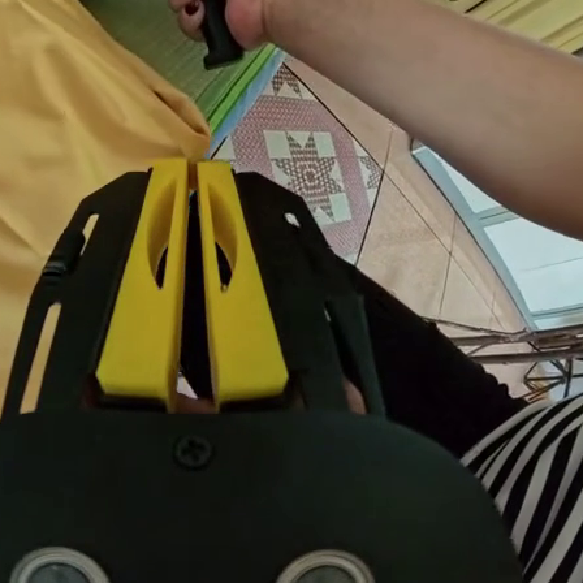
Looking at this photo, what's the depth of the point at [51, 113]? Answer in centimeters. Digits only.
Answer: 27.6
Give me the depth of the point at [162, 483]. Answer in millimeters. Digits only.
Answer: 52
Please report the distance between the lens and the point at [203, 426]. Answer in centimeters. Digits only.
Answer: 5.9
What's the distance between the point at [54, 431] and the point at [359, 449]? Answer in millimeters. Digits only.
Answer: 49
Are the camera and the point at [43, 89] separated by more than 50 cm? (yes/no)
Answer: No
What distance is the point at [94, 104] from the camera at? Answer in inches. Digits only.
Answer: 11.8
